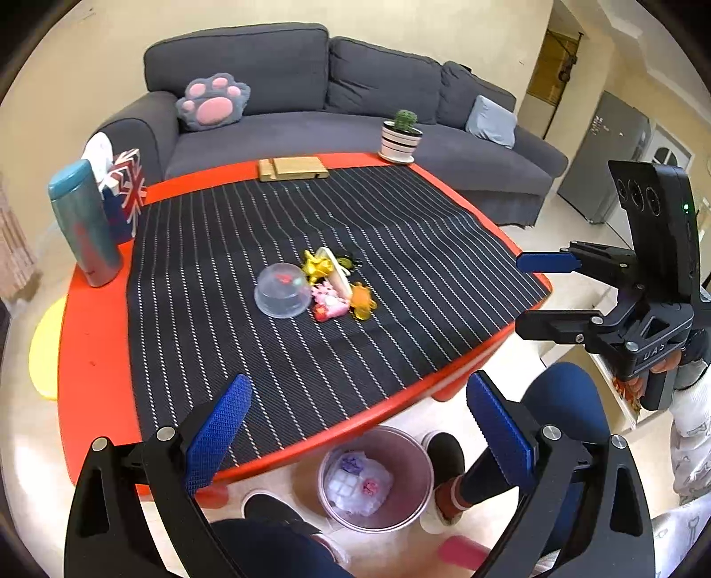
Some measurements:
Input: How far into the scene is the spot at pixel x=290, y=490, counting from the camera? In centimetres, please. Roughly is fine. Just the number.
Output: 52
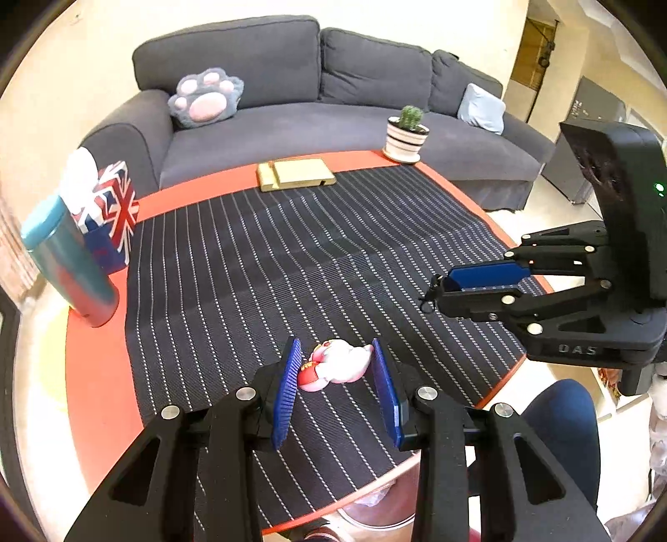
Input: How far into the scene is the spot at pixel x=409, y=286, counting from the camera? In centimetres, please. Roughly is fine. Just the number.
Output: 31
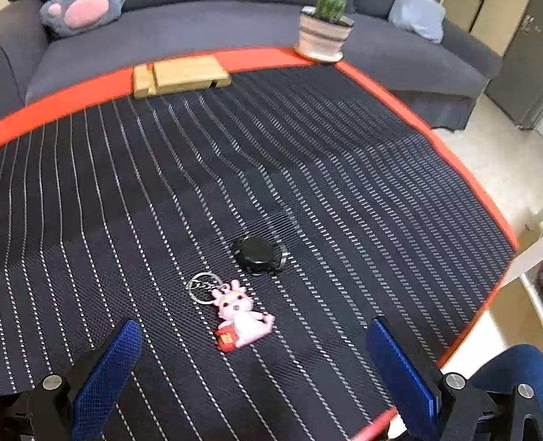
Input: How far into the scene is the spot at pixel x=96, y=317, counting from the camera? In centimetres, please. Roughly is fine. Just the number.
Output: 16
